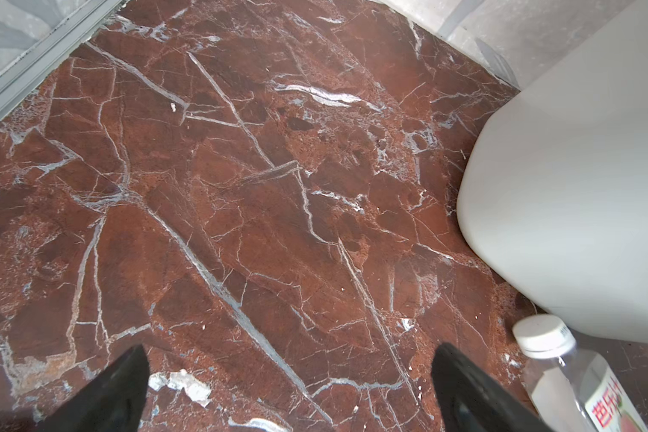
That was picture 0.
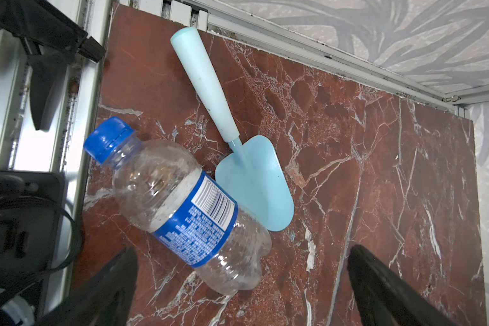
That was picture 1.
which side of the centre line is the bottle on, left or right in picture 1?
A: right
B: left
B
